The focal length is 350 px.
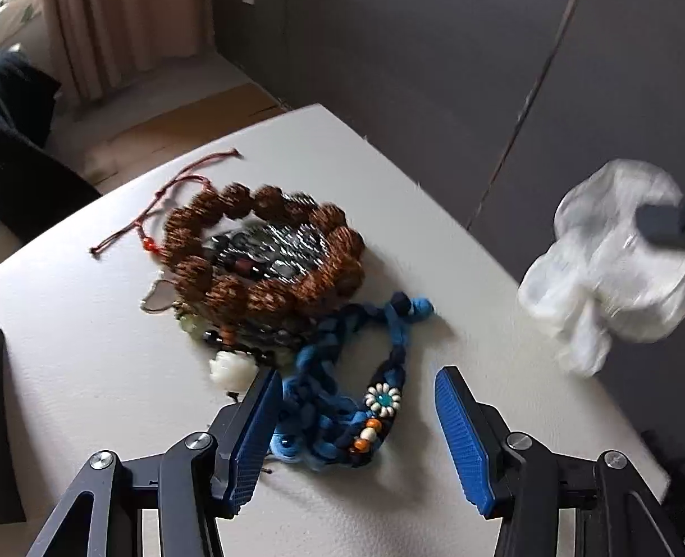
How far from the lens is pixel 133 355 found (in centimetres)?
13.9

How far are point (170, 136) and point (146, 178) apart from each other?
902 mm

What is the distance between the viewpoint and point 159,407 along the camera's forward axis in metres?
0.129

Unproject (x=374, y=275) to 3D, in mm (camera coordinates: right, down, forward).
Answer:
(16, -2, 170)

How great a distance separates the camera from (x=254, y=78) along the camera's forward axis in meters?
1.095

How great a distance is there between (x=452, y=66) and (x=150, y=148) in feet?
2.850

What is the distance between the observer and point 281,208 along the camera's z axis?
0.172 metres

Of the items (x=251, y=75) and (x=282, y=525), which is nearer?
(x=282, y=525)

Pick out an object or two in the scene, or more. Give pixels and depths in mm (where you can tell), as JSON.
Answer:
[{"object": "brown bead bracelet", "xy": [264, 253]}, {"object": "white table", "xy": [73, 343], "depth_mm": 137}, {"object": "blue braided bracelet", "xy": [348, 394]}]

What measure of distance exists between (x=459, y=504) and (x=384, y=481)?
0.110 feet

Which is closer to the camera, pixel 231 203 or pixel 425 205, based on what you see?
pixel 231 203

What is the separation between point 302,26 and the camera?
0.725 meters

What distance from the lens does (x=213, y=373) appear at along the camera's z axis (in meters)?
0.126

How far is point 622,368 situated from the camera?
0.436 meters

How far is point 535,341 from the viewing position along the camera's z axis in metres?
0.153

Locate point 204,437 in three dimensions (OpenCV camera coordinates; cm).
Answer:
(-3.4, 3.9, 7.4)

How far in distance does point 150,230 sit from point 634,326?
238mm

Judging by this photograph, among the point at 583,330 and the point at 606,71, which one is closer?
the point at 583,330
